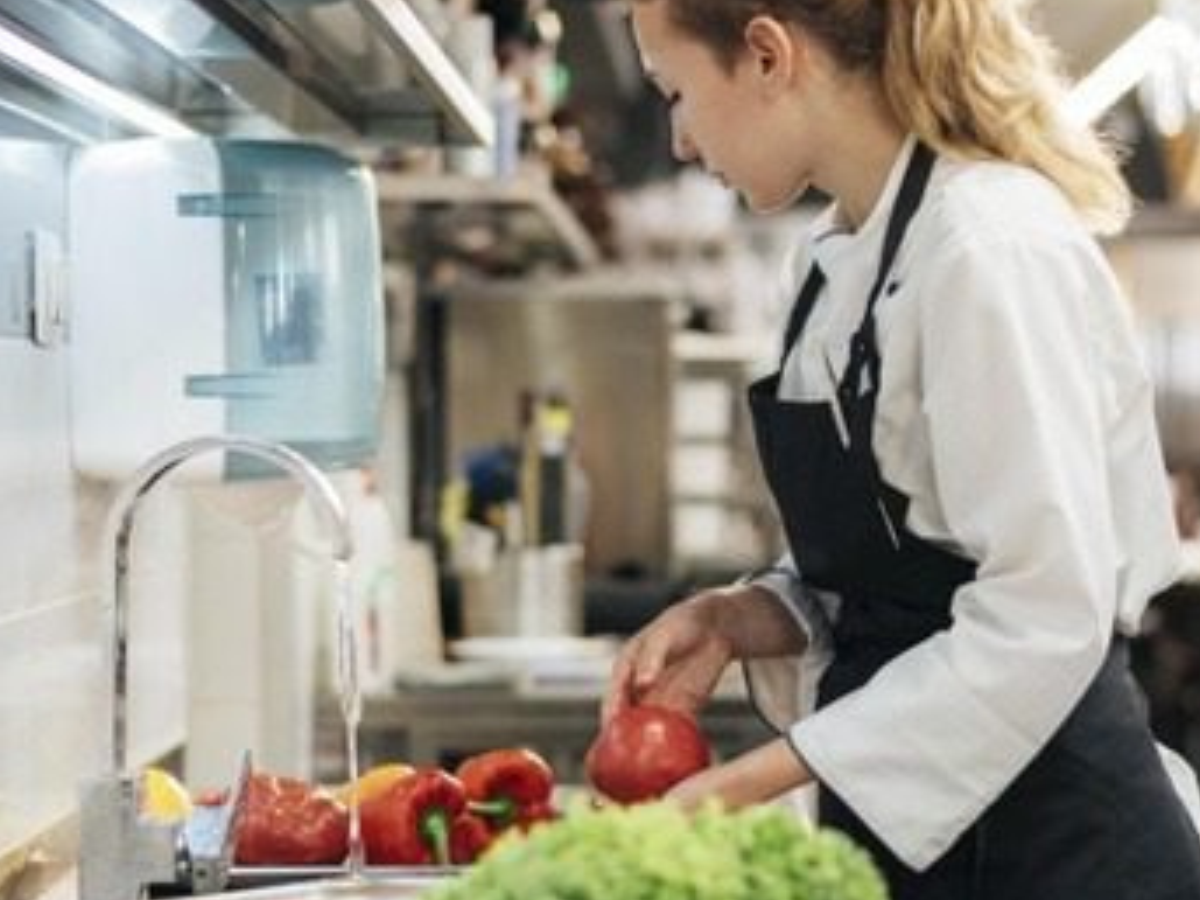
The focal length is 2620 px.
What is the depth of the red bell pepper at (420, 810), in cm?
232.6
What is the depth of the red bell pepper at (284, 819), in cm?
233.0
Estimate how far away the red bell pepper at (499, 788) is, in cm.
241.6
